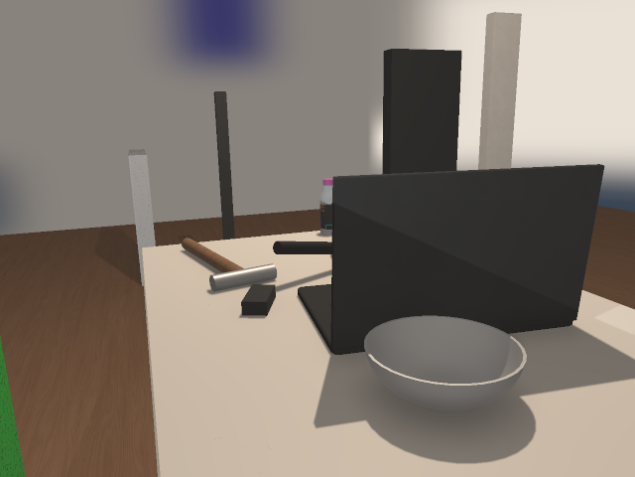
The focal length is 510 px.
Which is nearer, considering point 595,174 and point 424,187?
point 424,187

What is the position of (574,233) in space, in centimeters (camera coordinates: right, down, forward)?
(30.9, -0.7, 60.9)

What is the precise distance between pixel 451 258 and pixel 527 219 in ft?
0.33

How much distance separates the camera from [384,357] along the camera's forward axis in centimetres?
53.1

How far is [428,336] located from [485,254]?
0.389 ft

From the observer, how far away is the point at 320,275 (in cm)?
88.3

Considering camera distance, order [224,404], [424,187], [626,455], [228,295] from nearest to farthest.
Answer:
[626,455]
[224,404]
[424,187]
[228,295]

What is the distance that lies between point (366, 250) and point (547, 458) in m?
0.26

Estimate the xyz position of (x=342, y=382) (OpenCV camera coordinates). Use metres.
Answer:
(0.026, 0.149, 0.528)

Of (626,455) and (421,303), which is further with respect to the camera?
(421,303)

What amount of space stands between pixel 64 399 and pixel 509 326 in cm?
177.2

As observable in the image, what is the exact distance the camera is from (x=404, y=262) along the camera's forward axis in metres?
0.57

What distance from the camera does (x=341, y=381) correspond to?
53.0 centimetres

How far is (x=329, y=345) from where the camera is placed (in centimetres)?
59.4

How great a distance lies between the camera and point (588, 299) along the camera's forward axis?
2.449 ft

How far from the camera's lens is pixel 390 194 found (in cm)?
53.8

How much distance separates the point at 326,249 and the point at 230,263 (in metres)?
0.17

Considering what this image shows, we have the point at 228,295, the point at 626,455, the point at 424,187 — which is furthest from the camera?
the point at 228,295

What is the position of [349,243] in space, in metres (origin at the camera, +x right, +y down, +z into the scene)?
(0.035, 0.006, 0.545)

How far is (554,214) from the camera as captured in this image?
59.4cm

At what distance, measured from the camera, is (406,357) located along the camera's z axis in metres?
0.55

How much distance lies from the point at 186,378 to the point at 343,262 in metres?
0.21
